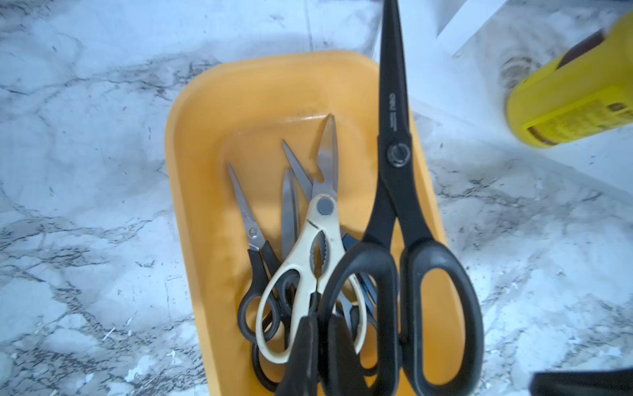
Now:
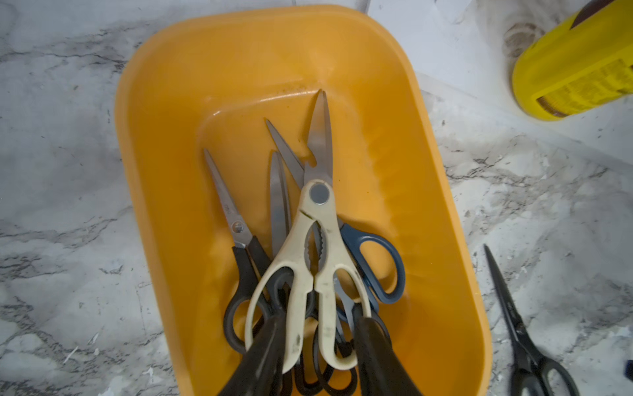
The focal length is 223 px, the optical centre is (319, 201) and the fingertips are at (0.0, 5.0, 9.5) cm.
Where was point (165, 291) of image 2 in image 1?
[195, 285]
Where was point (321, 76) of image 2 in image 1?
[331, 103]
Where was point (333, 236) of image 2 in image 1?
[335, 244]
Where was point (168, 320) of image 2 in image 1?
[198, 310]
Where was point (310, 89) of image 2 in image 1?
[321, 114]
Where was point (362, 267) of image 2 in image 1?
[360, 273]
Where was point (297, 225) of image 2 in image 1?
[305, 233]
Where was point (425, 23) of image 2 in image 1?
[427, 56]
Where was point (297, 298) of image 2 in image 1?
[302, 297]
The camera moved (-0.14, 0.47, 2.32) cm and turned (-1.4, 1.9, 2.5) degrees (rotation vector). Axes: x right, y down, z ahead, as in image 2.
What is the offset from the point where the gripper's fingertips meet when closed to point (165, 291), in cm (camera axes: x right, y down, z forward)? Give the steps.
Same point in image 1: (195, 285)
Lens distortion: small
Without the rotation = (195, 285) rotated by (1.4, -1.9, -2.5) degrees = (190, 286)
Disparity in x = 190 - 165 = 25 px
Pixels from centre = 190 - 319 = -129 px
Depth = (focal length * move right - pixels from centre * move ahead) / disparity = (223 * (-0.14) - (-129) * 2.32) / 25 = (-31.22 - (-299.28)) / 25 = 268.06 / 25 = 10.7 cm
Right of the camera ~ -7.4 cm
Down from the camera ~ 4.1 cm
From the fingertips = (right, down, depth) - fingertips = (-7.4, 4.1, 10.7) - (0.0, 5.0, 9.5) = (-7.4, -0.9, 1.2) cm
Between the fingers? no
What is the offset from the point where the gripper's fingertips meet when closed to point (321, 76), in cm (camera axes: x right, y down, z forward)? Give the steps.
Same point in image 1: (331, 103)
Lens distortion: small
Without the rotation = (331, 103) rotated by (1.4, -1.9, -2.5) degrees = (319, 96)
Disparity in y = 96 - 76 = 20 px
Pixels from centre = 96 - 201 = -105 px
Depth = (focal length * move down - pixels from centre * move ahead) / disparity = (223 * 0.47 - (-105) * 2.32) / 20 = (104.81 - (-243.6)) / 20 = 348.41 / 20 = 17.4 cm
Right of the camera ~ 0.2 cm
Down from the camera ~ -9.2 cm
From the fingertips = (right, down, depth) - fingertips = (0.2, -9.2, 17.4) - (0.0, 5.0, 9.5) = (0.2, -14.2, 7.9) cm
Between the fingers? no
